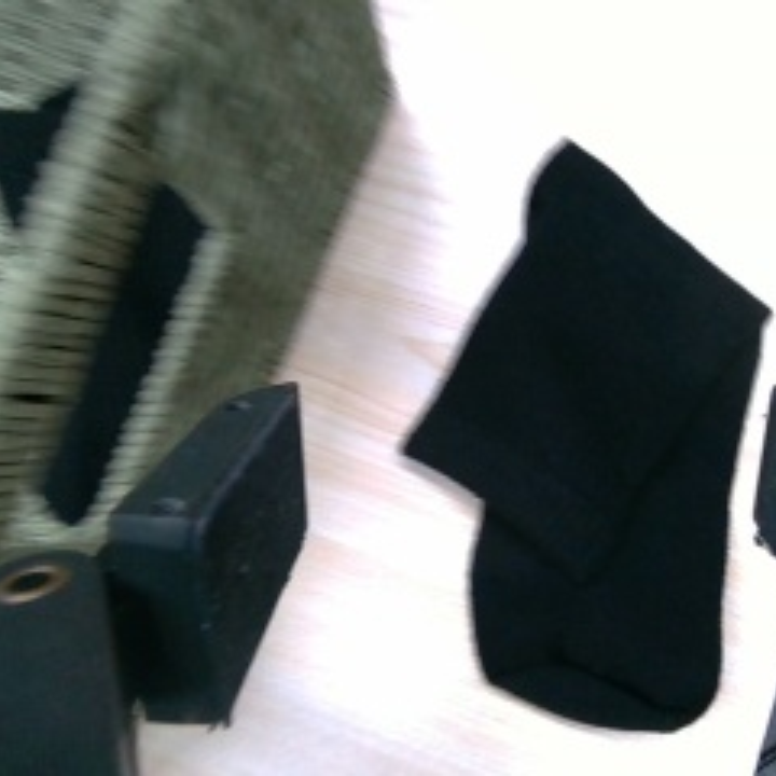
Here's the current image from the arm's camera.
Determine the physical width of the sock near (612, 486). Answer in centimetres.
10
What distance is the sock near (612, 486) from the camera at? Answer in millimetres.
220
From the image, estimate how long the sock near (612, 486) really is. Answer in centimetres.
17
